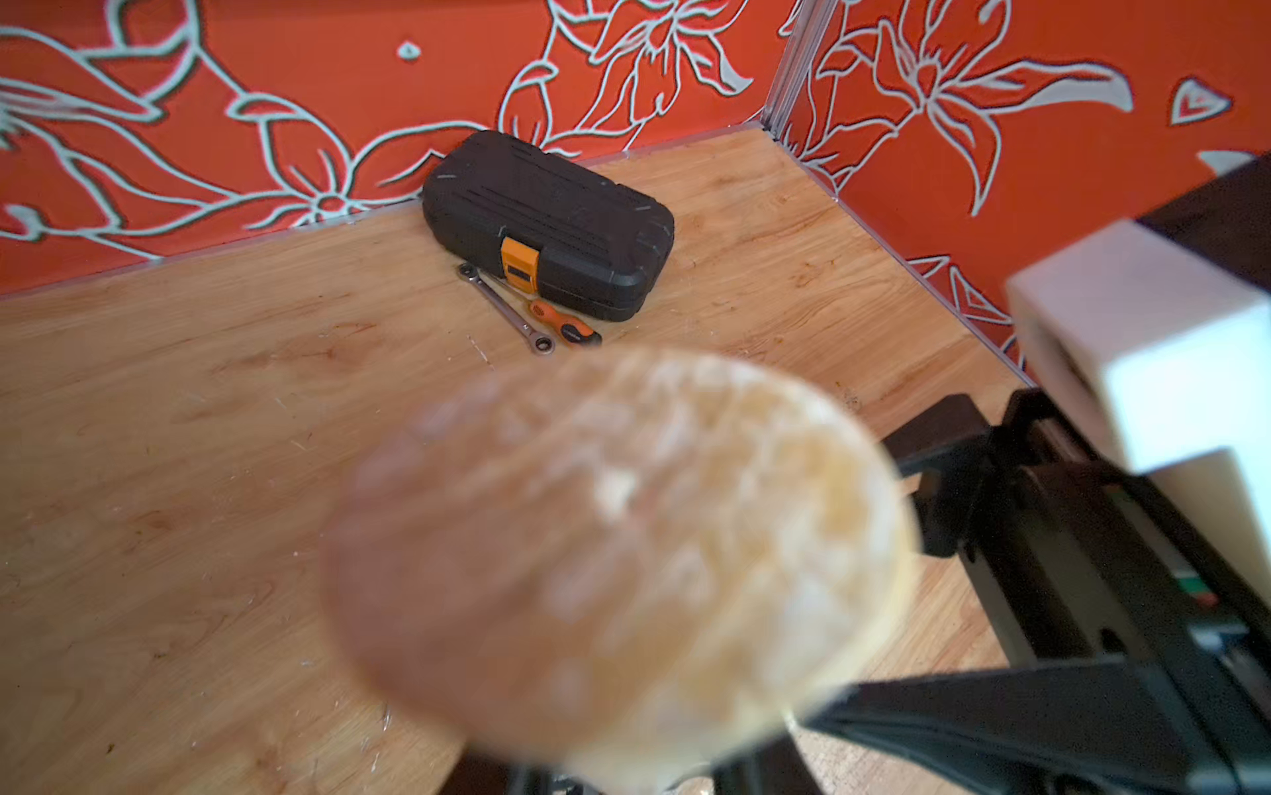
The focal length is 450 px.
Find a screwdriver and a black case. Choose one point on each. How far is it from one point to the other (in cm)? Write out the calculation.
Screwdriver: pixel (576, 332), depth ≈ 44.1 cm
Black case: pixel (500, 189), depth ≈ 45.0 cm
Offset across the image ≈ 15.7 cm
Depth offset = 45.0 − 44.1 = 0.9 cm
Straight-line distance = √(offset across the image² + depth offset²) = √(15.7² + 0.9²) = 15.7 cm
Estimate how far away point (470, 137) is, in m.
0.478
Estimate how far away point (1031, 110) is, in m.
0.528
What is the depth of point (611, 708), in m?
0.068
